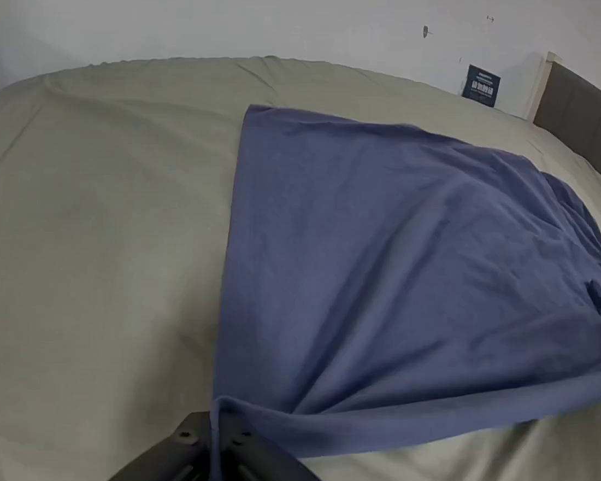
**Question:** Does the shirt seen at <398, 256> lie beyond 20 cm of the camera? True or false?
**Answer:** True

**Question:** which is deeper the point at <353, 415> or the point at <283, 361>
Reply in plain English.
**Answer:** I'd go with the point at <283, 361>.

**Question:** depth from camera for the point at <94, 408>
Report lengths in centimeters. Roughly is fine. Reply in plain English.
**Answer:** Depth: 13 cm.

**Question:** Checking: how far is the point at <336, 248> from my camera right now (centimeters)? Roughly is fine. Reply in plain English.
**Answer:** Approximately 25 cm.

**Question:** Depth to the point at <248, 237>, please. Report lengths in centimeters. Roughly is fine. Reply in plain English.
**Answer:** 24 cm, roughly.

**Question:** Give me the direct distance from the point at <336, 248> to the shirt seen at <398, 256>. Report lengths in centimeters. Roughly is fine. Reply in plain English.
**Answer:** Close to 5 cm.

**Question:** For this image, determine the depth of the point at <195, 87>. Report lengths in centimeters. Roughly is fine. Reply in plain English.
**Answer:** Roughly 52 cm from the viewpoint.

